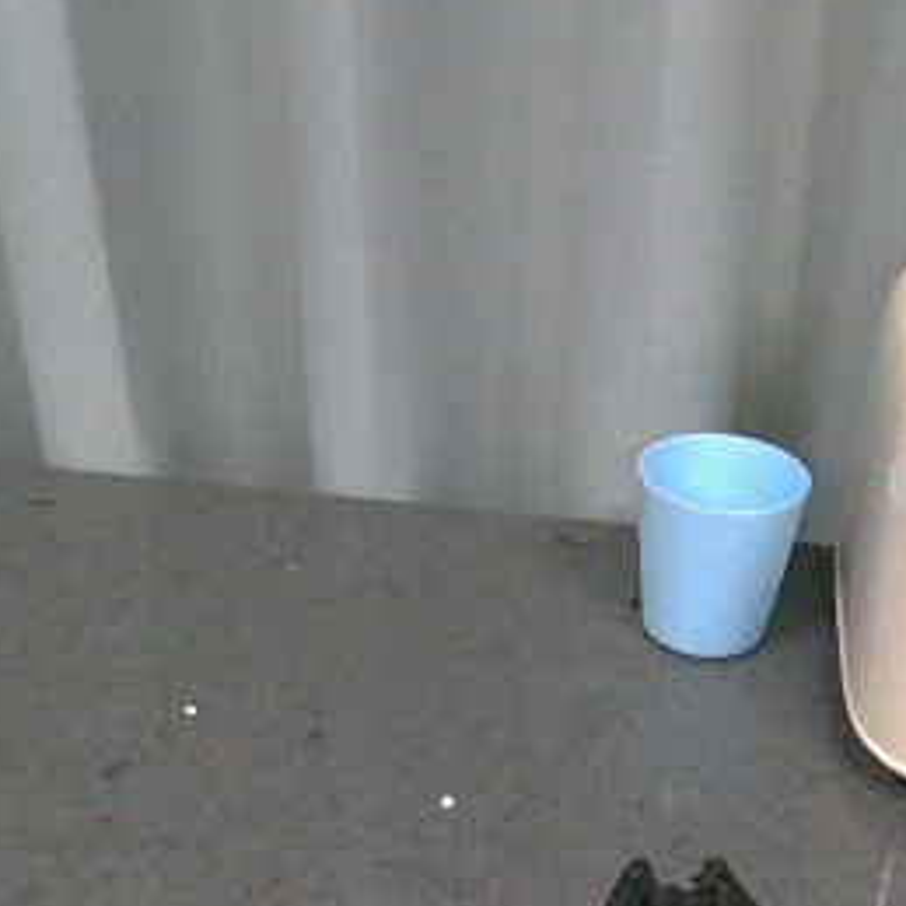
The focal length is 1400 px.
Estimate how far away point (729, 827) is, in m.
0.538
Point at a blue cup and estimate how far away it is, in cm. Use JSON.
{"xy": [736, 519], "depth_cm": 58.7}
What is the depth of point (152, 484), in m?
0.768
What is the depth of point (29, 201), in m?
0.692
